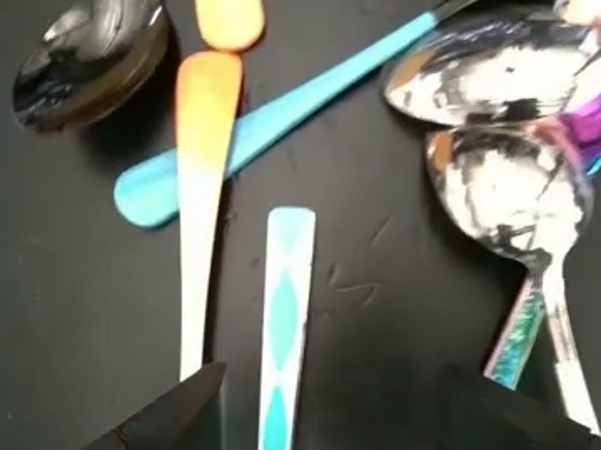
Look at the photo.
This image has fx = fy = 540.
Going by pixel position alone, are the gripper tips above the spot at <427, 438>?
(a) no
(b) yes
(b)

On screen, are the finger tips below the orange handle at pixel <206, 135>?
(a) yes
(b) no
(a)

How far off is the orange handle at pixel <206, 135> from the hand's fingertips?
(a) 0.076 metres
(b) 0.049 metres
(a)

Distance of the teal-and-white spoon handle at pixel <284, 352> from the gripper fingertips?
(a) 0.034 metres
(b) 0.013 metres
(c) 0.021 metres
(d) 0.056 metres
(a)

